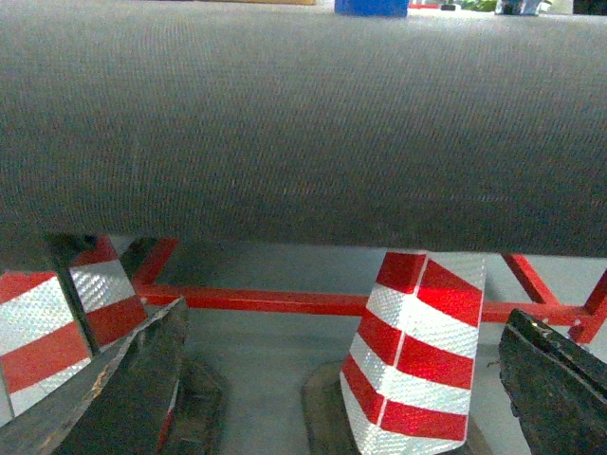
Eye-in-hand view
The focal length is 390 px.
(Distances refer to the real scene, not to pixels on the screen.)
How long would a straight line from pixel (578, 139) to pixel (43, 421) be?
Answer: approximately 156 millimeters
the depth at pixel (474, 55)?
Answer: approximately 132 millimeters
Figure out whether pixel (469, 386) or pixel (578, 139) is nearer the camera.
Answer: pixel (578, 139)
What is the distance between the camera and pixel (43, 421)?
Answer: approximately 61 millimeters
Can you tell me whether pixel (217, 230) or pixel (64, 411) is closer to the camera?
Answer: pixel (64, 411)
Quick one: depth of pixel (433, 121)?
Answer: approximately 123 millimeters
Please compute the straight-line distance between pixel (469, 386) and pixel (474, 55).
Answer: approximately 635 millimeters
